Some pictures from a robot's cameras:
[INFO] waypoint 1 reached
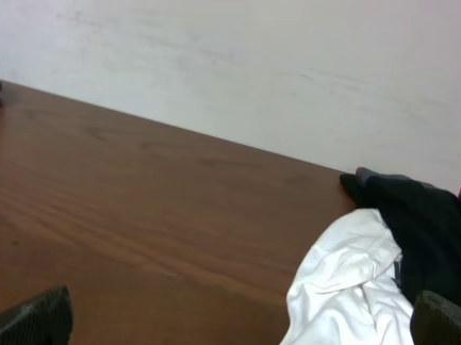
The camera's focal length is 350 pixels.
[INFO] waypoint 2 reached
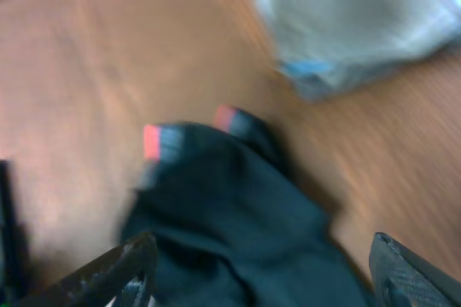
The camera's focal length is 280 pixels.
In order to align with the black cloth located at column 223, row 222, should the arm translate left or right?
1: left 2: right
1
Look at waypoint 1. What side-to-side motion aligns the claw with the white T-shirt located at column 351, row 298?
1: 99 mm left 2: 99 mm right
2
